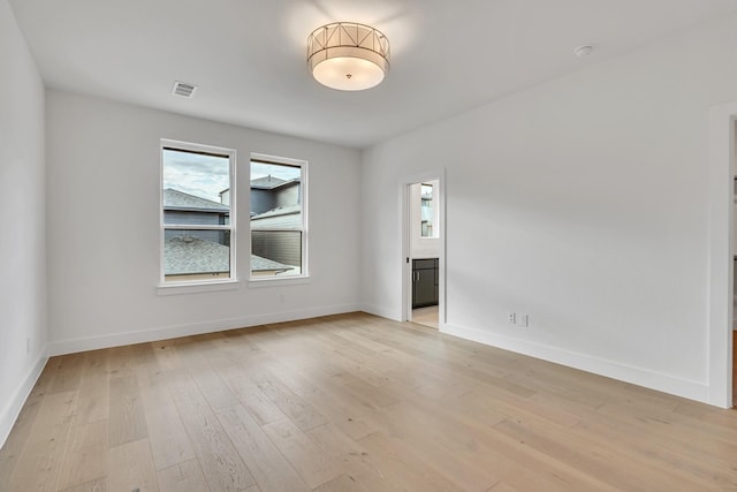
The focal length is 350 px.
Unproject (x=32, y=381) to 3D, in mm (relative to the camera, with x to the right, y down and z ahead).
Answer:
(-2764, 1119, 2875)

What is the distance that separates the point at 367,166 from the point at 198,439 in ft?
15.0

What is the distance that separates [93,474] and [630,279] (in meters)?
3.89

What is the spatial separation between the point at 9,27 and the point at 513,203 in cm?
433

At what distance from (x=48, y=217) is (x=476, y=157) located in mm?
4648

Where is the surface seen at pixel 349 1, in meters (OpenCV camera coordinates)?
(-0.12, -1.58, 2.26)

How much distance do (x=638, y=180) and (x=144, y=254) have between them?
16.6 ft

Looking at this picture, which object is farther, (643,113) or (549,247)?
(549,247)

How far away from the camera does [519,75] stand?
329 centimetres

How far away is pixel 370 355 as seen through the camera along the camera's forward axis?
3670 millimetres

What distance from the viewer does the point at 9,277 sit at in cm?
235

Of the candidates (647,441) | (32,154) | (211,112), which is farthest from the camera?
(211,112)

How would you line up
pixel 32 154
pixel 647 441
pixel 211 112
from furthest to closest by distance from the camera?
pixel 211 112 > pixel 32 154 > pixel 647 441

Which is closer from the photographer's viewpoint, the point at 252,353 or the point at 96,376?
the point at 96,376

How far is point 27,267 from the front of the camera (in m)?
2.84

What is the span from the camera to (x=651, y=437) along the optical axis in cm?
213

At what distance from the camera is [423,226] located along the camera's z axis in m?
6.52

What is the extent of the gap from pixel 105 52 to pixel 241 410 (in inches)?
121

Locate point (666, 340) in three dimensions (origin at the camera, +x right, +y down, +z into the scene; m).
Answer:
(2.34, 0.74, 2.74)

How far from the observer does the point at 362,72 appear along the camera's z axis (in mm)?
2529

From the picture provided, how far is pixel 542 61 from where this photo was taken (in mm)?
3045

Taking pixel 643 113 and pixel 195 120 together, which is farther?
pixel 195 120

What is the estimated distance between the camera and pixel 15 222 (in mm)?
2518
